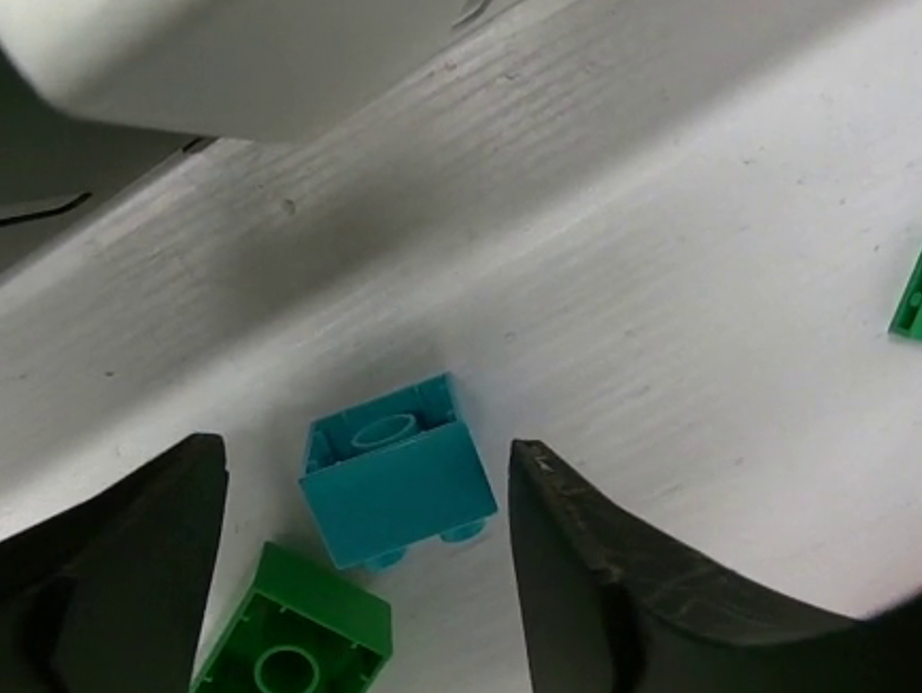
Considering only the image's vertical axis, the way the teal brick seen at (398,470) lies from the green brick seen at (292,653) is up.
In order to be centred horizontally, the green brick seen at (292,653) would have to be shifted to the right.
